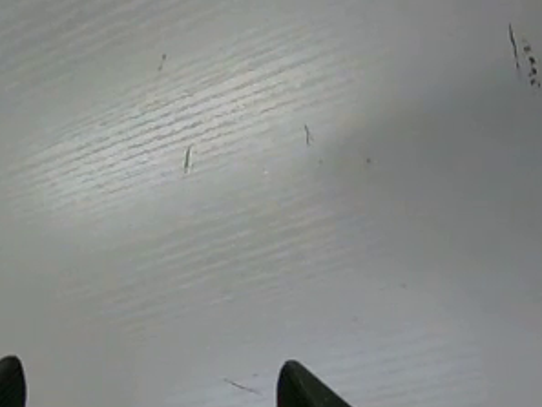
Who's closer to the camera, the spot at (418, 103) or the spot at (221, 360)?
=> spot at (418, 103)
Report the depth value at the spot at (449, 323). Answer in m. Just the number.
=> 0.268
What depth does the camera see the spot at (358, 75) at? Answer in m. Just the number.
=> 0.255
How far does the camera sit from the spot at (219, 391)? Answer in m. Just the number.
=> 0.299
